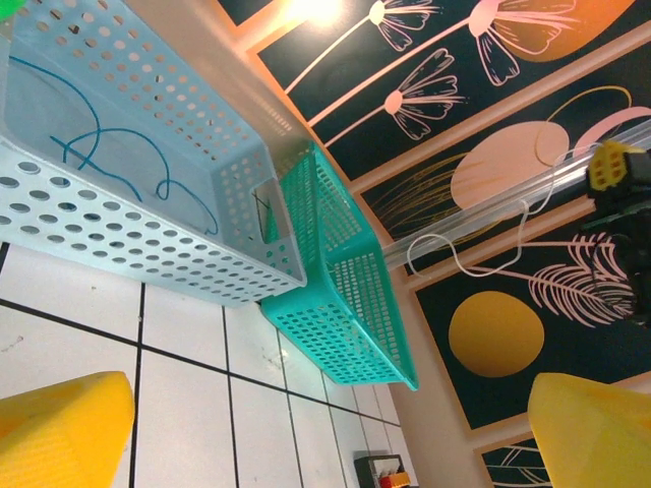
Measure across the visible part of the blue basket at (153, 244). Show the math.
Actual size: about 22.1 cm
Edge pixels: (153, 29), (153, 284)
Apparent size = 284 - 29 = 255 px
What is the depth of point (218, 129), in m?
0.458
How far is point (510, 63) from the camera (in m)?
0.641
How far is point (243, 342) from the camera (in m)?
0.411
